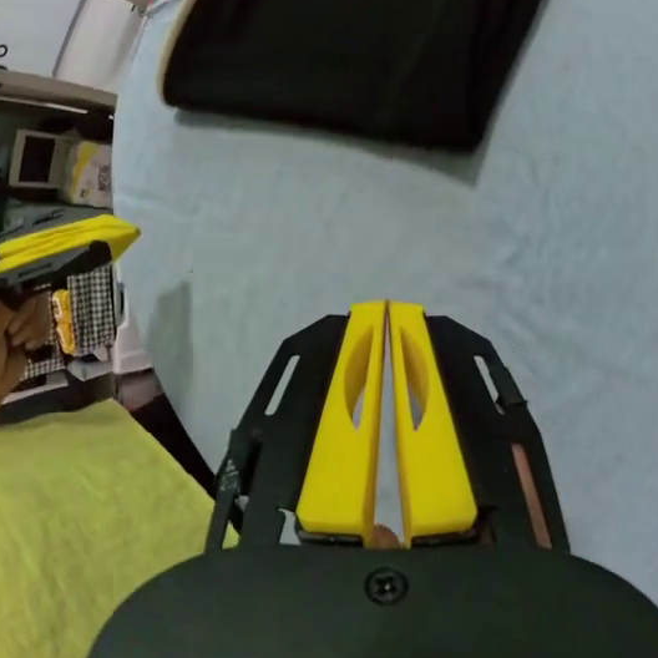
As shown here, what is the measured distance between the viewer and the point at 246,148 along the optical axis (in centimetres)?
27.1

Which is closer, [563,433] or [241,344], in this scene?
[563,433]

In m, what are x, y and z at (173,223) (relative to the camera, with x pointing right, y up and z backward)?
(-0.163, 0.105, -0.336)

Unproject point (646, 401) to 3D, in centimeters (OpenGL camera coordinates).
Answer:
(17.9, -4.4, -14.1)

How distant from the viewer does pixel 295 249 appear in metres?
0.256

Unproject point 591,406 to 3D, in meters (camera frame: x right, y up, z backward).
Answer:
(0.150, -0.047, -0.160)

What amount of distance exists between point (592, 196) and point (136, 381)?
211.6 centimetres

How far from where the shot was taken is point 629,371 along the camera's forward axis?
14.5 cm

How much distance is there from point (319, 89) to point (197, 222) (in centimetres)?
16.8

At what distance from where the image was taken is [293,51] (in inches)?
8.64

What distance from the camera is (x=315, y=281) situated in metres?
0.250

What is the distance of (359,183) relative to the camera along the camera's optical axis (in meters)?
0.220

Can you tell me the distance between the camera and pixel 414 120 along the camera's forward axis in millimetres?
176

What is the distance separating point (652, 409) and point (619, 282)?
0.079m

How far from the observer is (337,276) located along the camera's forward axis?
0.240 m

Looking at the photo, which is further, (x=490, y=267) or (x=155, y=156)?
(x=155, y=156)

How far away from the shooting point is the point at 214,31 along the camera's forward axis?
0.818 feet

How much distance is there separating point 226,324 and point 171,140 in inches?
8.43

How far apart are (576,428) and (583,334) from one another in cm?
5.8

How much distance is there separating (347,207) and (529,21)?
17.3 centimetres
